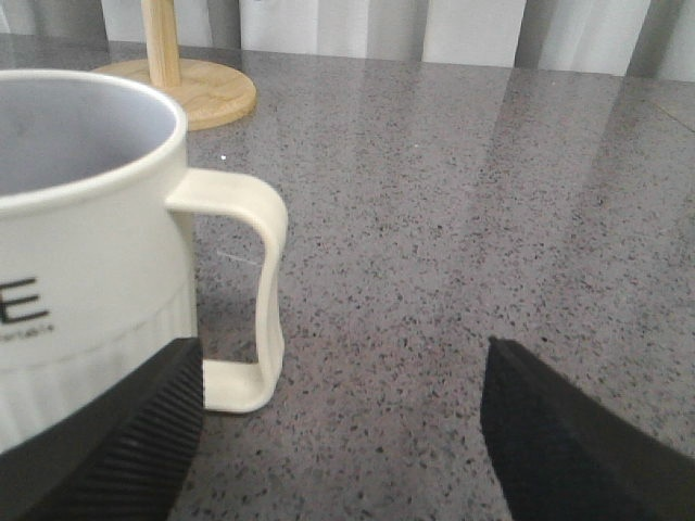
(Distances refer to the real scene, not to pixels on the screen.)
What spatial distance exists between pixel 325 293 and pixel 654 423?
134 mm

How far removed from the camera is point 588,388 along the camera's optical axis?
20.3cm

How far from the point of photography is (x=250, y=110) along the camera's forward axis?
1.332ft

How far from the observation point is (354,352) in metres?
0.209

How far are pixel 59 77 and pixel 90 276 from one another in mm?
78

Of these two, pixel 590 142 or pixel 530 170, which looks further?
pixel 590 142

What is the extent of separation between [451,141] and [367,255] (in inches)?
6.40

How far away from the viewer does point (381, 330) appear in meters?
0.221

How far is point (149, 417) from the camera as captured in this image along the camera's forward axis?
3.36 inches

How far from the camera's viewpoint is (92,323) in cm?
12.4

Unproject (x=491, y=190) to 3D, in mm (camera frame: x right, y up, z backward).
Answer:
(91, 35, -331)

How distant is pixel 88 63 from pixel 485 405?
48.1 cm

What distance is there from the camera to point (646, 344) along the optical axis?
0.226m

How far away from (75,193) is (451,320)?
0.536 feet

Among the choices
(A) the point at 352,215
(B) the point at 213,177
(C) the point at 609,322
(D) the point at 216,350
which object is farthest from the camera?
(A) the point at 352,215

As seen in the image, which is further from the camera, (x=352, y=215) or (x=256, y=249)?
(x=352, y=215)

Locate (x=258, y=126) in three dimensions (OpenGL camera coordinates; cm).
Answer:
(-6.1, 8.7, -38.6)

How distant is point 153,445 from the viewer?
0.087 meters

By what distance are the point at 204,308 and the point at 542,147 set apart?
28.1cm

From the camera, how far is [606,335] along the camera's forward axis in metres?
0.228

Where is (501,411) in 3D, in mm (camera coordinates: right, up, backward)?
(31, -32, -106)

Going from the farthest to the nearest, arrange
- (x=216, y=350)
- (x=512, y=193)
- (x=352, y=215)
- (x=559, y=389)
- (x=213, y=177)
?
1. (x=512, y=193)
2. (x=352, y=215)
3. (x=216, y=350)
4. (x=213, y=177)
5. (x=559, y=389)

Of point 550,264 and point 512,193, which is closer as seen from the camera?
point 550,264
